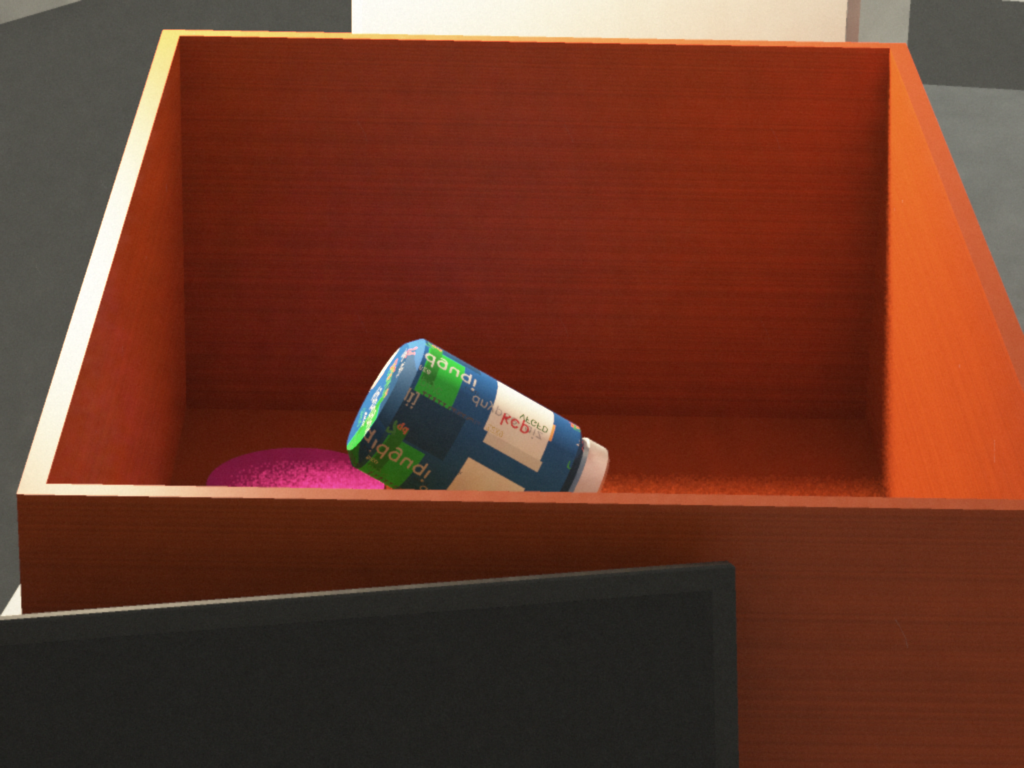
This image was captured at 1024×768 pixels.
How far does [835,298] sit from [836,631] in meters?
0.601

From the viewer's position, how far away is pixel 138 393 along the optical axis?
1.577 m

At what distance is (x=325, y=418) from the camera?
1842 millimetres

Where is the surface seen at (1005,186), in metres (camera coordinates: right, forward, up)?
(0.335, 2.241, 0.134)

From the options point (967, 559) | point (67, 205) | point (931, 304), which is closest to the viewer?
point (967, 559)

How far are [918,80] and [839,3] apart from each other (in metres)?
0.179

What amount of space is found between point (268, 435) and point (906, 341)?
1.193ft

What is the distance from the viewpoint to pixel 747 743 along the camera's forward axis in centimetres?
126.5

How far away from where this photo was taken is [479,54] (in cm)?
177.3

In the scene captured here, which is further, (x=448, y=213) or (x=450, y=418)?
(x=448, y=213)

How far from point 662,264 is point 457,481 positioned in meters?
0.249

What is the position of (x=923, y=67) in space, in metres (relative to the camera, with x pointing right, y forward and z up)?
(0.707, 5.682, 0.544)

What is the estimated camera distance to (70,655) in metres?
1.154

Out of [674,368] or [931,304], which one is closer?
[931,304]

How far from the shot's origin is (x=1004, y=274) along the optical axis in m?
2.084

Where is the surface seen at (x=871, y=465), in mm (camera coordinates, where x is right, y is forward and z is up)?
(196, 1798, -44)

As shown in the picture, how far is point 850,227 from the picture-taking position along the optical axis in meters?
1.813

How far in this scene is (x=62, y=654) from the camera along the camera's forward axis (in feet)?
3.785

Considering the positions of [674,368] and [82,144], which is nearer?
[674,368]

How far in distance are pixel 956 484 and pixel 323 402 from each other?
0.461 meters

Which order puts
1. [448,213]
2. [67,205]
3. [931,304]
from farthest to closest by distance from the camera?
[67,205]
[448,213]
[931,304]

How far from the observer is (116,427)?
58.26 inches
